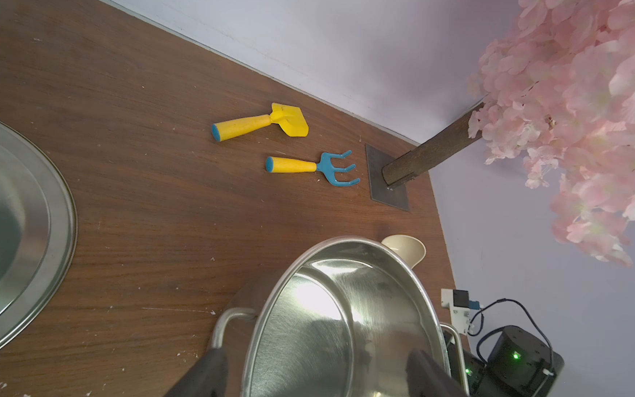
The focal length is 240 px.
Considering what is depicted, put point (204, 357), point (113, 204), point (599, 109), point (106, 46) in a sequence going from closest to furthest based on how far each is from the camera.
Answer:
point (204, 357) < point (599, 109) < point (113, 204) < point (106, 46)

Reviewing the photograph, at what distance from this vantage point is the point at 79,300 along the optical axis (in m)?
0.256

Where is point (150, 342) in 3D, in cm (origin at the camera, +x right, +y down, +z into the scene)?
(-19.7, 15.8, 27.6)

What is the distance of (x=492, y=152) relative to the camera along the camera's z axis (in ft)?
1.487

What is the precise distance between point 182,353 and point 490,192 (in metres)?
0.804

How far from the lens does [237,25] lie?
0.465 metres

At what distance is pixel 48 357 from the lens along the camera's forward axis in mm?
229

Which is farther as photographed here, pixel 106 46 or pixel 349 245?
pixel 106 46

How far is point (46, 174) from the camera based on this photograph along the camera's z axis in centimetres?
27.6

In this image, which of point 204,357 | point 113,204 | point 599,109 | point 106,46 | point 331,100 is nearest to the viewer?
point 204,357

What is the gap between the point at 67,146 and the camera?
0.989 feet

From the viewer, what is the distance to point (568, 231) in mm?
246

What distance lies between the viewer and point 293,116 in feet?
1.641

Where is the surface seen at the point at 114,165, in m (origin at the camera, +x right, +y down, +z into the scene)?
(-0.267, -0.040, 0.321)

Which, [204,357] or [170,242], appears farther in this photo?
[170,242]

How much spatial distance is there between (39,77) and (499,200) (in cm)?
94.9

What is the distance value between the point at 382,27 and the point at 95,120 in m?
0.510

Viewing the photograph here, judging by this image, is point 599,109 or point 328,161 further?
point 328,161

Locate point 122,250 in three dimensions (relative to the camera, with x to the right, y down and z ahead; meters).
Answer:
(-0.238, 0.059, 0.293)

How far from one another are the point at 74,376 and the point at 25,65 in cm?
35.5

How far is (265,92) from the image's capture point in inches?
20.22

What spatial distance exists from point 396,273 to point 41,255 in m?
0.403

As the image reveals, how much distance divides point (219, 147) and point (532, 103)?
1.462 ft
